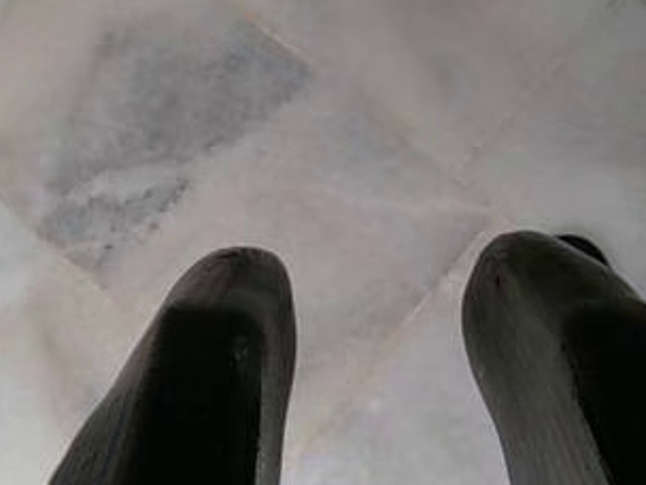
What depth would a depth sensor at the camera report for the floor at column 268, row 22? approx. 67.2 cm
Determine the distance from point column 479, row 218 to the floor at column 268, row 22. approx. 22.2 cm
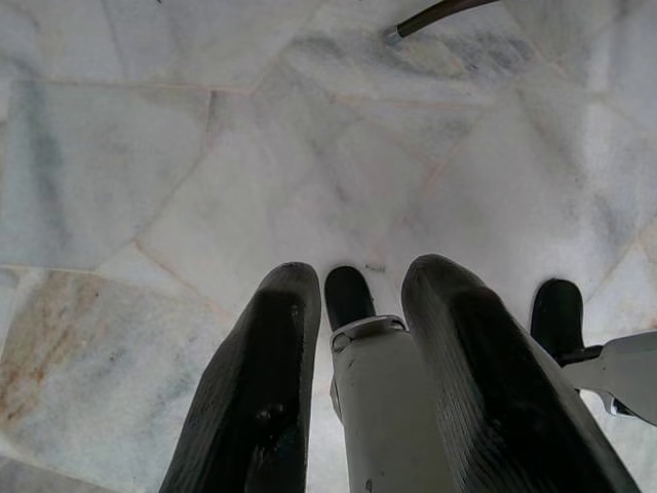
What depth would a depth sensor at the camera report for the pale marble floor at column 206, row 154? approx. 66.6 cm
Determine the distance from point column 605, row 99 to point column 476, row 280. approx. 74.4 cm
